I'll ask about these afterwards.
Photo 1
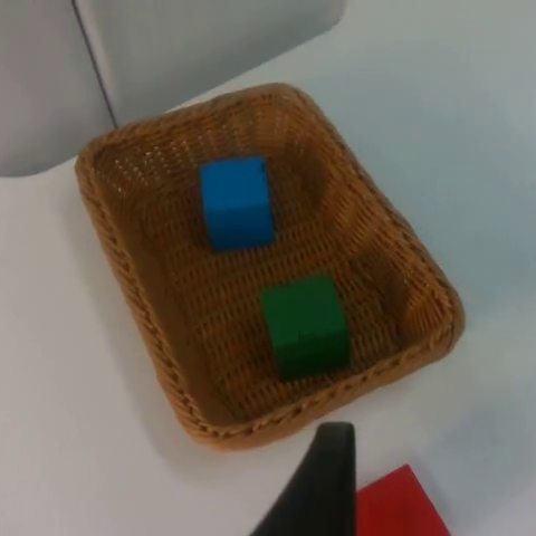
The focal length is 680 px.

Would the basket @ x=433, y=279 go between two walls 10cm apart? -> No
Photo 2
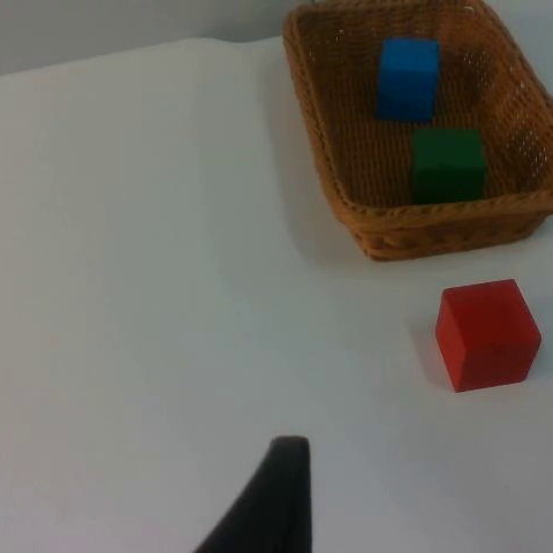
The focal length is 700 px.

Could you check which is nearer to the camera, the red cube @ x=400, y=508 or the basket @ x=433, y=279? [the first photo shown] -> red cube
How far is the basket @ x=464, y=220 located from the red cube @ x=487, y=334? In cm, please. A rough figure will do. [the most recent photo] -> 9
